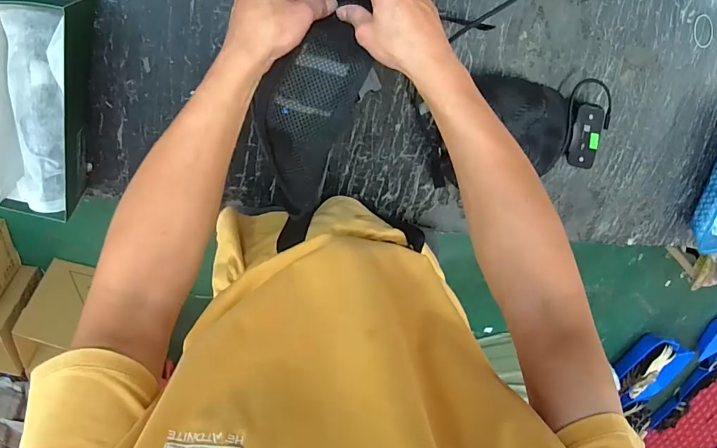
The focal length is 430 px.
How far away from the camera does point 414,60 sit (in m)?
0.357

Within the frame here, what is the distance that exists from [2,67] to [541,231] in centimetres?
61.8

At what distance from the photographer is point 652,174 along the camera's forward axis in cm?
72.5

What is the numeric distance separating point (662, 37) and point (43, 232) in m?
2.002

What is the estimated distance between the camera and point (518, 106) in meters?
0.531

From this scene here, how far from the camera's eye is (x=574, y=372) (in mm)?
276

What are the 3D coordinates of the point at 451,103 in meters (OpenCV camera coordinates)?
(0.081, -0.100, 0.352)

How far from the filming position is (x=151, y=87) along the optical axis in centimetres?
49.0

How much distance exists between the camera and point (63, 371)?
218 mm

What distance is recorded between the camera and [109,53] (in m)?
0.451

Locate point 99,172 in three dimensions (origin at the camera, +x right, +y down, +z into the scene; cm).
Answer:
(-37.9, -7.2, 54.9)

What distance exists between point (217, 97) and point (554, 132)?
1.514 ft

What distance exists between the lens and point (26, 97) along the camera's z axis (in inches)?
15.61

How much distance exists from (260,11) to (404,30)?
12.7 cm

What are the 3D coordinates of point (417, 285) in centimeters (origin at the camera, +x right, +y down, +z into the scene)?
(5.5, 5.5, 38.7)

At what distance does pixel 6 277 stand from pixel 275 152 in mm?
1696

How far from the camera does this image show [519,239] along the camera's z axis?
338 millimetres
